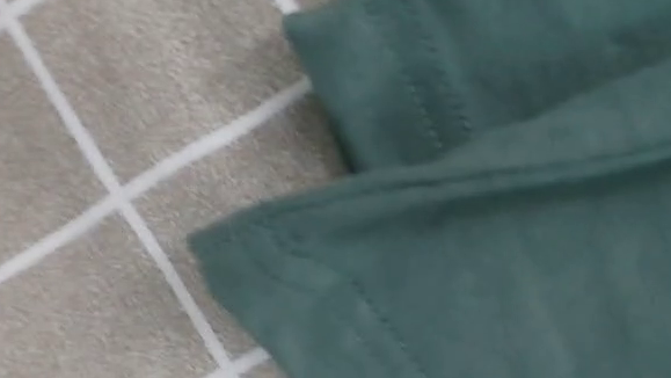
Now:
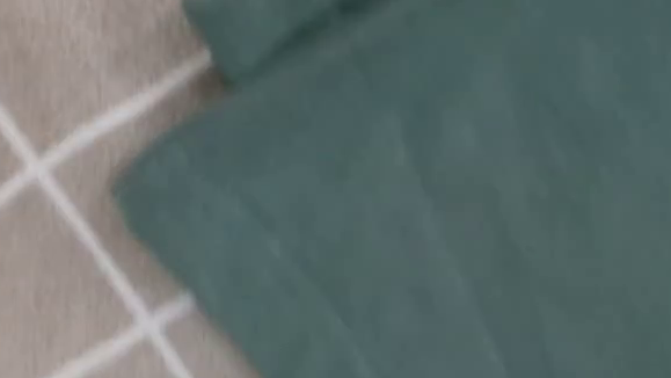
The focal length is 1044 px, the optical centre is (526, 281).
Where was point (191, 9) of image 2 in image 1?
[293, 32]
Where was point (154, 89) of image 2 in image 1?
[249, 118]
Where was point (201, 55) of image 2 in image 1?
[301, 83]
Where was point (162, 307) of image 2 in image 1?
[245, 356]
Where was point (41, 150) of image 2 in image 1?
[125, 177]
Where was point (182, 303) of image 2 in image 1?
[266, 350]
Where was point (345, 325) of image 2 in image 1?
out of view
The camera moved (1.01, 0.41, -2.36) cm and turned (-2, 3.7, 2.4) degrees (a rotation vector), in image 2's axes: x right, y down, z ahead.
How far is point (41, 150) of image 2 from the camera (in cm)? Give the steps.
Same point in image 1: (125, 177)
Lens distortion: small
Without the rotation = (125, 177) rotated by (2, -3.7, -2.4) degrees = (39, 156)
Parallax in y = 156 - 150 = 6 px, too small to triangulate
Depth by eye ≈ 21.7 cm
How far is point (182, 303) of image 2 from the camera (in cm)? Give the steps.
Same point in image 1: (266, 350)
Lens distortion: small
Without the rotation = (266, 350) rotated by (2, -3.7, -2.4) degrees = (196, 327)
Parallax in y = 327 - 303 = 24 px
Pixels from centre = 327 - 281 = 46 px
Depth = (focal length · move down - pixels from centre · move ahead) / parallax = (1044 · 0.41 - 46 · (-2.36)) / 24 = (428.04 - (-108.56)) / 24 = 536.6 / 24 = 22.4 cm
